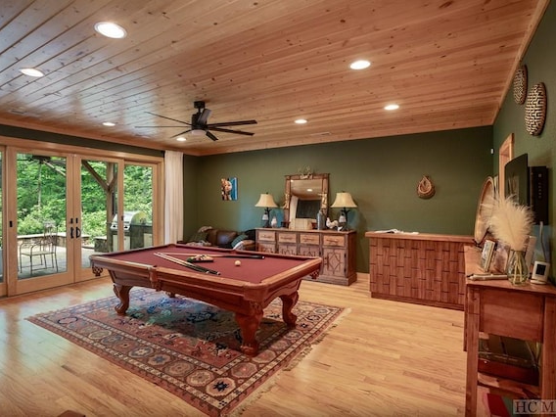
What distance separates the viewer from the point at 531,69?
2.22 m

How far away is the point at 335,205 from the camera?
17.9 feet

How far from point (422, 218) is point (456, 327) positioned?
202 cm

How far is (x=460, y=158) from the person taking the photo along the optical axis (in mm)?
4943

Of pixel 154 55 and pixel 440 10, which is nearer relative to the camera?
pixel 440 10

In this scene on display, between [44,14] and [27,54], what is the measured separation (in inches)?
29.8

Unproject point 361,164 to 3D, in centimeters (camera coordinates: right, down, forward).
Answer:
(149, -78, 567)

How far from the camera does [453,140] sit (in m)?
4.97

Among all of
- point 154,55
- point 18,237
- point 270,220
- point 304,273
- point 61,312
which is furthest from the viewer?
point 270,220

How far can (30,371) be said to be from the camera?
2.49 metres

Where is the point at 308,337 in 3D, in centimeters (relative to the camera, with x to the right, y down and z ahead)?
(31, 133, 324)

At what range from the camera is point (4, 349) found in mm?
2834

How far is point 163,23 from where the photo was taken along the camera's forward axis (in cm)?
202

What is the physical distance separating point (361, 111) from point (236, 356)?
332cm

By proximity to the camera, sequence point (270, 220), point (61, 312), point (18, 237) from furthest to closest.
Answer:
1. point (270, 220)
2. point (18, 237)
3. point (61, 312)

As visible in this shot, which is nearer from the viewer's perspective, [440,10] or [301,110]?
[440,10]

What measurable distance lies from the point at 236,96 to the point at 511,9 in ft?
8.04

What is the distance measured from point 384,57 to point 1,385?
156 inches

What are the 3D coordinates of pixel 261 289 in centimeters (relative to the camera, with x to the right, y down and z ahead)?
(-13, 64, 247)

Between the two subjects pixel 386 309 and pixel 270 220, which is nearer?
pixel 386 309

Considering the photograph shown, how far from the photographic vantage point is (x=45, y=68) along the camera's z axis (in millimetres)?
2688

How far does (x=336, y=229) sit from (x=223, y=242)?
2386 millimetres

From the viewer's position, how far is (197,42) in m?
2.28
